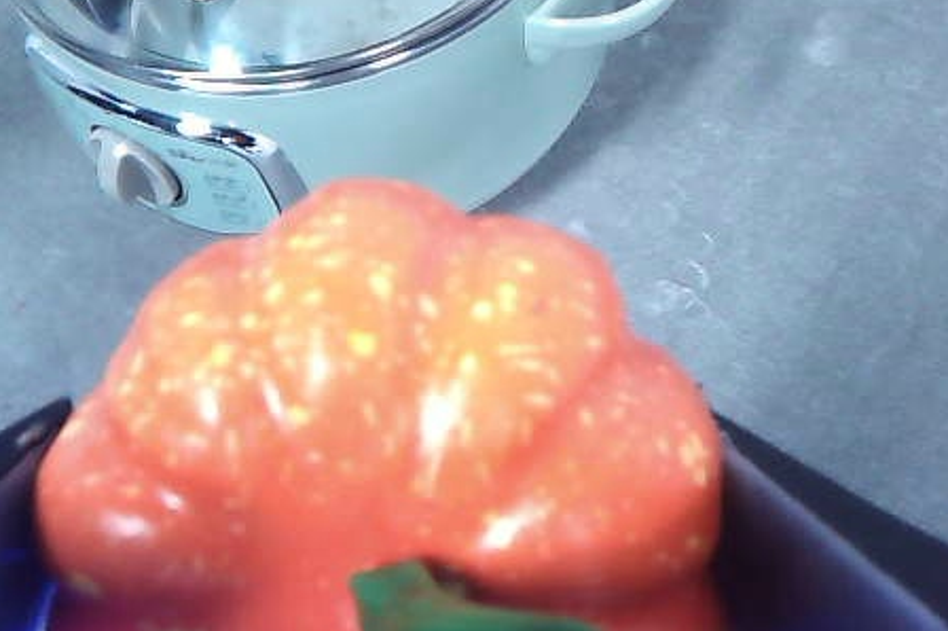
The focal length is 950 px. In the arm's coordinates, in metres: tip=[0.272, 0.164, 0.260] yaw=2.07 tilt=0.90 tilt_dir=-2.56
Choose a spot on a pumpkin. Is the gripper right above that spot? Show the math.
Pumpkin: at (386, 433)
Spot straight below the gripper: (380, 424)
Gap right in the picture ≈ 0.005 m
Gap up in the picture ≈ -0.016 m
Picture right, in the arm's axes = (cos(yaw), sin(yaw)) = (cos(2.07), sin(2.07)) = (-0.479, 0.878)
Picture up, in the arm's axes = (-sin(yaw), cos(yaw)) = (-0.878, -0.479)
Move = gap right × picture right + gap up × picture up = 0.005 × (-0.479, 0.878) + (-0.016) × (-0.878, -0.479) = (0.012, 0.012) m
New position = tip + move = (0.272, 0.164) + (0.012, 0.012) = (0.284, 0.176) m
Length of the move = √(0.012² + 0.012²) = 0.017 m
Lined up (within 0.02 m)? 0.017 < 0.02, so yes
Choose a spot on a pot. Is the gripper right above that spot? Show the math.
Pot: at (386, 130)
Spot straight below the gripper: (380, 424)
Gap right in the picture ≈ -0.012 m
Gap up in the picture ≈ 0.153 m
Picture right, in the arm's axes = (cos(yaw), sin(yaw)) = (cos(2.07), sin(2.07)) = (-0.479, 0.878)
Picture up, in the arm's axes = (-sin(yaw), cos(yaw)) = (-0.878, -0.479)
Move = gap right × picture right + gap up × picture up = -0.012 × (-0.479, 0.878) + 0.153 × (-0.878, -0.479) = (-0.129, -0.084) m
New position = tip + move = (0.272, 0.164) + (-0.129, -0.084) = (0.143, 0.080) m
Length of the move = √((-0.129)² + (-0.084)²) = 0.154 m
Lined up (within 0.02 m)? 0.154 ≥ 0.02, so no
